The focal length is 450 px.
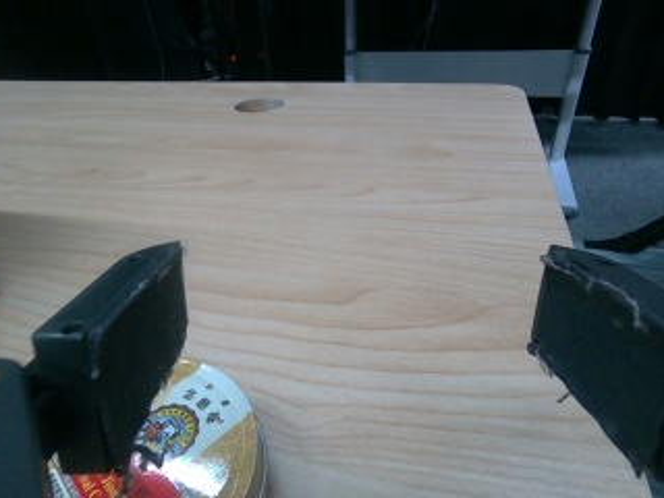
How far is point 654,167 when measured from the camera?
1.498 m

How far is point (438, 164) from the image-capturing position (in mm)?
313

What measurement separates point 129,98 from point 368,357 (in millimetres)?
448

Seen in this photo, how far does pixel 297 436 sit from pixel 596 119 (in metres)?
1.959

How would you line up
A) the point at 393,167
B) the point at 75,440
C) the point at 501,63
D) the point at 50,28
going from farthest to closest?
the point at 50,28 → the point at 501,63 → the point at 393,167 → the point at 75,440

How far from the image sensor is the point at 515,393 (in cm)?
15.8

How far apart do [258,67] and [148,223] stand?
1.548 meters

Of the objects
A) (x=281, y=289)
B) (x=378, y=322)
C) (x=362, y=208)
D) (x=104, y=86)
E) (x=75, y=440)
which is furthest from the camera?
(x=104, y=86)

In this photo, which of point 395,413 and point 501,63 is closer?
point 395,413

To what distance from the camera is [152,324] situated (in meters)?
0.081

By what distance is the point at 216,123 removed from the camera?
407 mm

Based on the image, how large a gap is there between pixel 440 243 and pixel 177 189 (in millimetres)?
177

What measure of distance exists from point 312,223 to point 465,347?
0.115 metres

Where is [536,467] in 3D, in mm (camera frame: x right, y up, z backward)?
(61, -65, -136)

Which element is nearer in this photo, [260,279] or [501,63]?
[260,279]

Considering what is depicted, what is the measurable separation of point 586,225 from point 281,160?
1156 millimetres

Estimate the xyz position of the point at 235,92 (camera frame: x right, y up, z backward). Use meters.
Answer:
(-0.105, 0.170, -0.484)

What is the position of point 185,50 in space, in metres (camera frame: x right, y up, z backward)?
(-0.533, 0.722, -1.614)

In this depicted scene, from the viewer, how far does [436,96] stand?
0.441 metres

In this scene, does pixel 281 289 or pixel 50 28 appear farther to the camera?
pixel 50 28

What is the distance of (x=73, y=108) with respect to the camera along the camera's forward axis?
0.467 metres

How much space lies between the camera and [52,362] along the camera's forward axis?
0.204 ft

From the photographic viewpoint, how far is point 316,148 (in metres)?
0.348
